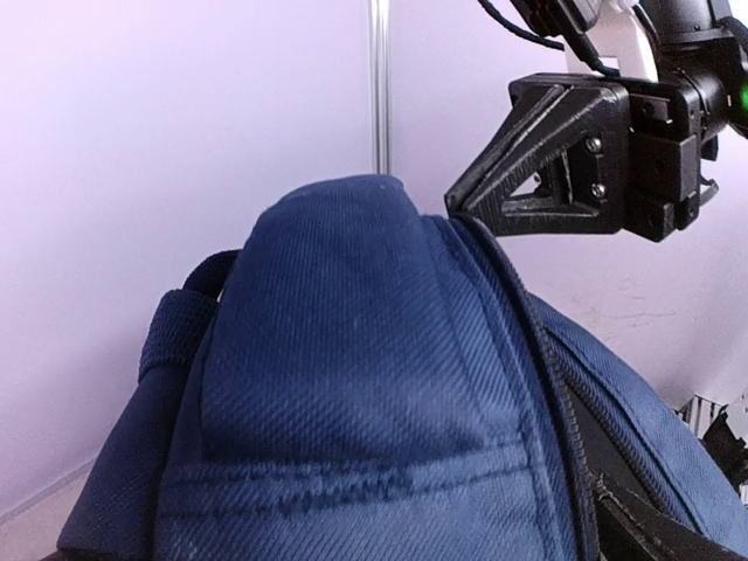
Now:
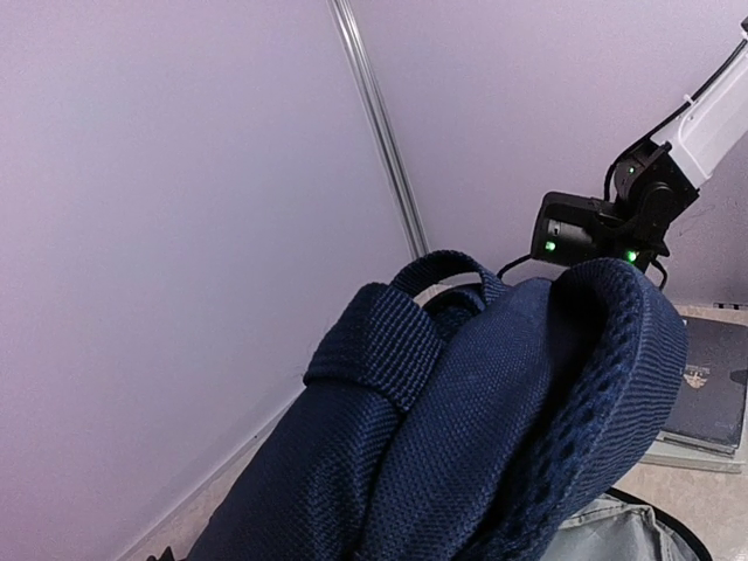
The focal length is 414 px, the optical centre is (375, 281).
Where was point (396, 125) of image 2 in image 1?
[396, 133]
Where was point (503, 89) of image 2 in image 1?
hidden
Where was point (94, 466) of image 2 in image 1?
[31, 409]
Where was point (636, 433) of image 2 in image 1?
on the gripper
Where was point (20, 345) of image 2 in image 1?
out of view
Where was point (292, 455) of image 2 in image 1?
on the gripper
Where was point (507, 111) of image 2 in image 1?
hidden
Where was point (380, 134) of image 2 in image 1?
[378, 137]
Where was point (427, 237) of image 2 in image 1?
hidden
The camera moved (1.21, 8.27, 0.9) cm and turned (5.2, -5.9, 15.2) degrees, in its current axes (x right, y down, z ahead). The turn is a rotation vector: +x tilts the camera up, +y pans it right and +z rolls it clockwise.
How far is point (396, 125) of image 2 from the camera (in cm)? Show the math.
In image 1: (396, 133)
Lens distortion: too large to triangulate
Depth by eye ≈ 82.4 cm
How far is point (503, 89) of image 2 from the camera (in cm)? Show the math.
In image 1: hidden, so can't triangulate
Depth by eye ≈ 64.7 cm
